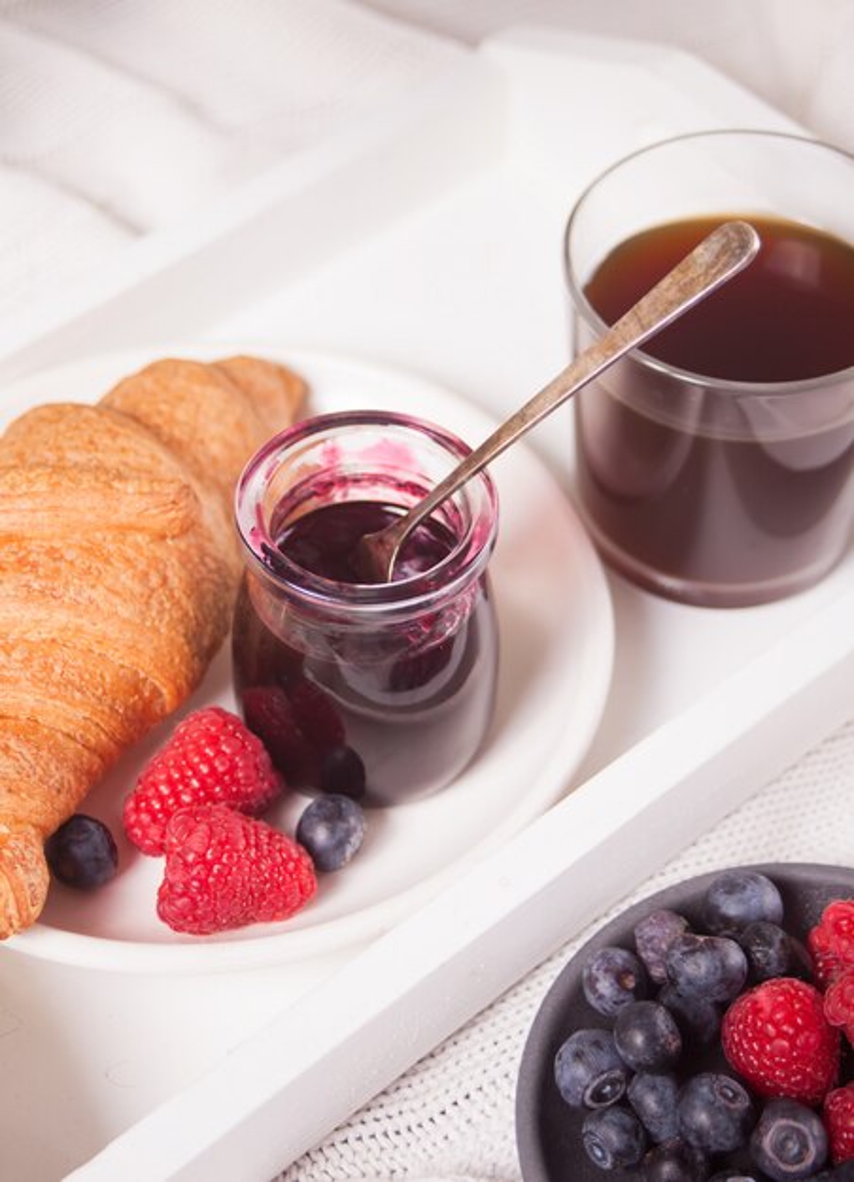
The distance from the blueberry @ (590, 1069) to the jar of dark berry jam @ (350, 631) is 9.0 cm.
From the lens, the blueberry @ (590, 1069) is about 44.3 cm away.
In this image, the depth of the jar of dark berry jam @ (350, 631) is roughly 46.1 cm.
